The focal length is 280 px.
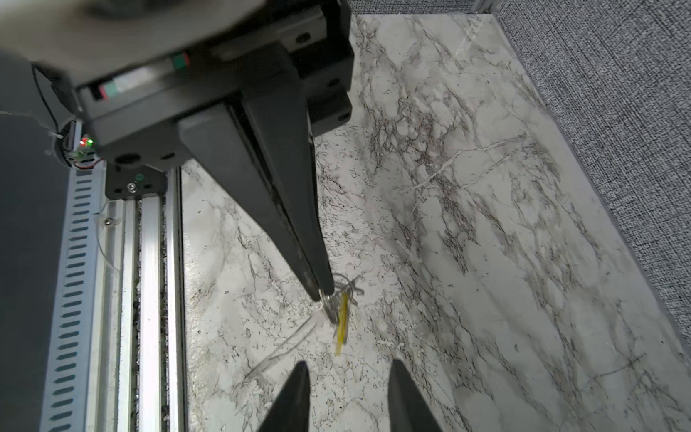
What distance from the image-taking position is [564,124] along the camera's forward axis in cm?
58.1

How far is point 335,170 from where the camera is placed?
0.45m

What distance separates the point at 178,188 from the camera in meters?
0.41

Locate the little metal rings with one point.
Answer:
(331, 299)

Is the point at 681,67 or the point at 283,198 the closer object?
the point at 283,198

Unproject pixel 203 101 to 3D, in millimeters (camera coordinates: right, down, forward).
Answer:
(-47, -36, 94)

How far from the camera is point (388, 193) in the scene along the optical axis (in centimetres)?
45.0

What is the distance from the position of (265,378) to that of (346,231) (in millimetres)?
203

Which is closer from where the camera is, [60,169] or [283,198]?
[283,198]

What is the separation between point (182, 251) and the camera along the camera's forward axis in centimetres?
37.4

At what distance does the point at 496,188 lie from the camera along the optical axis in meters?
0.48

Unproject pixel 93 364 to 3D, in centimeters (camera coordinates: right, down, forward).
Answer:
(-27.9, 15.4, 31.4)

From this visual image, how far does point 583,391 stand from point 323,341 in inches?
14.40

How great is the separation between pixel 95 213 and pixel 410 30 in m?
0.65

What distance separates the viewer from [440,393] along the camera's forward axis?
351mm

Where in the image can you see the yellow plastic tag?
[341, 323]

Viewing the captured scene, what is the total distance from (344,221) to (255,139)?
1.057ft

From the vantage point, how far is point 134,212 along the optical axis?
0.39 metres

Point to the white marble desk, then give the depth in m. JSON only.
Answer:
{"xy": [482, 236], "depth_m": 0.444}

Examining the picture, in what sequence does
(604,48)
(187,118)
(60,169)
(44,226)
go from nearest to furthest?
(187,118)
(44,226)
(60,169)
(604,48)
